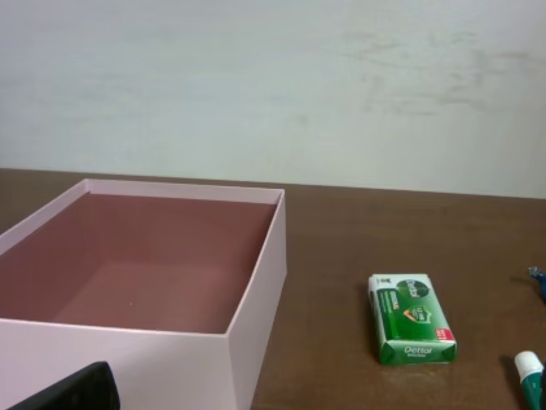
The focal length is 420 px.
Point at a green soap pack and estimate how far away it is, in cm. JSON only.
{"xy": [415, 335], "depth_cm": 31.5}
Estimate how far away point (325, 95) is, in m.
0.570
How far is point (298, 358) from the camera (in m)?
0.327
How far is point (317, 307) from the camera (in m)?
0.383
